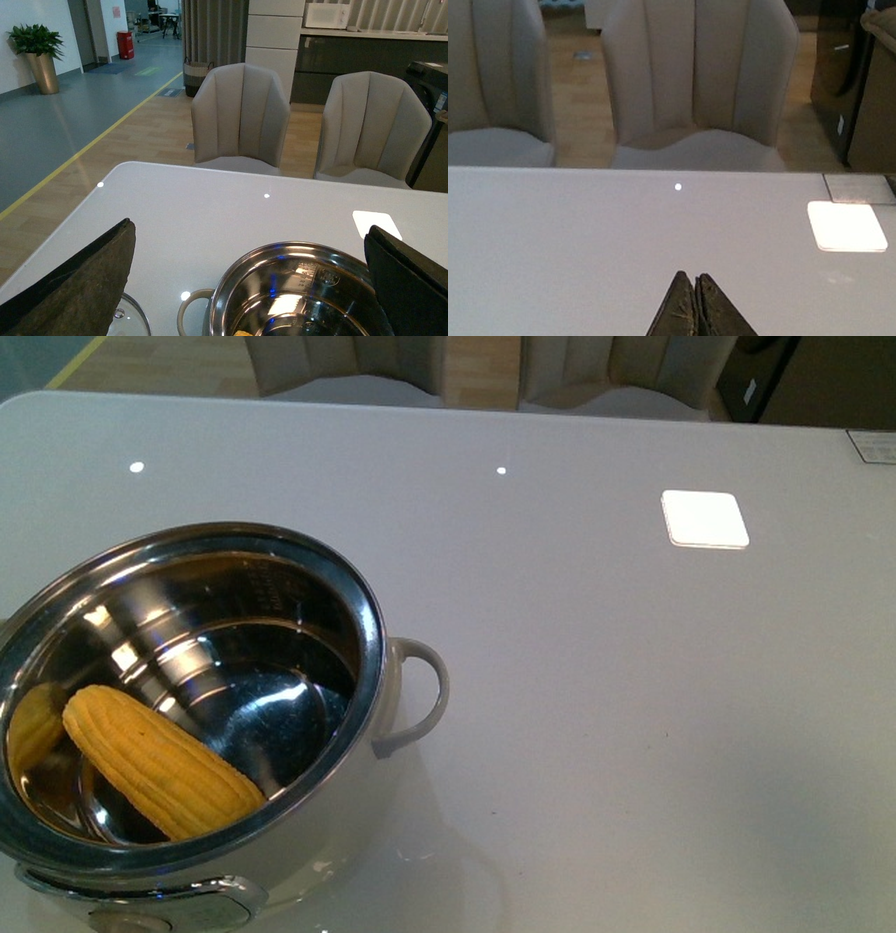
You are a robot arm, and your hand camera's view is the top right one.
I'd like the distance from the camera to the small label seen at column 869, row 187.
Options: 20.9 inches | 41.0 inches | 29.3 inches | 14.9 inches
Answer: 29.3 inches
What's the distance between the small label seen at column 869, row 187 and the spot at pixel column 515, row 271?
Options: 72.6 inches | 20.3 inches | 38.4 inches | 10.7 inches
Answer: 20.3 inches
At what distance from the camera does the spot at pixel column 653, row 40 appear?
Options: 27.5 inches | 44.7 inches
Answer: 44.7 inches
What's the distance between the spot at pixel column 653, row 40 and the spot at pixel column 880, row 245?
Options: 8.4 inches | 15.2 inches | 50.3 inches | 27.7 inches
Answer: 27.7 inches
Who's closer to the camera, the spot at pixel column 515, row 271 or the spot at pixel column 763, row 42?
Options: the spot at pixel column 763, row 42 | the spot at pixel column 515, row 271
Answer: the spot at pixel column 515, row 271
